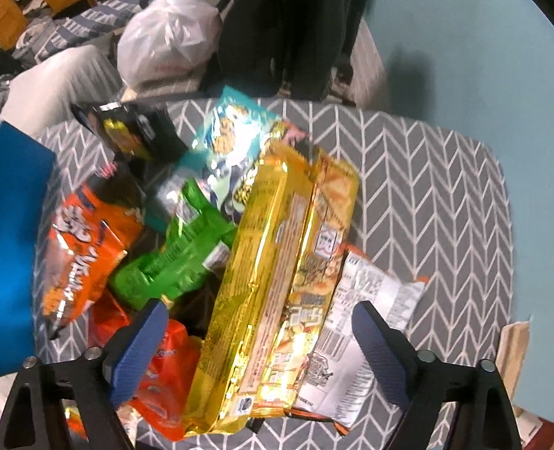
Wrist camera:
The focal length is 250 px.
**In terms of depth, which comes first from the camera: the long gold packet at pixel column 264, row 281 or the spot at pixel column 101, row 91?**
The long gold packet at pixel column 264, row 281, it seems.

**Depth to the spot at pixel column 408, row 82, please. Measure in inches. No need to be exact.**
Approximately 19 inches.

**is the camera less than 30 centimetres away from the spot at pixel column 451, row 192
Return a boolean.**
true

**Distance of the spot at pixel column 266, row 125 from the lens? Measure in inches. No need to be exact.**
Maybe 8 inches.

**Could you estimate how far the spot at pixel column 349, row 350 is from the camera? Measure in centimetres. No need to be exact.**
15 centimetres or so.

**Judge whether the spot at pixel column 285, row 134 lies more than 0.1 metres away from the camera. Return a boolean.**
true

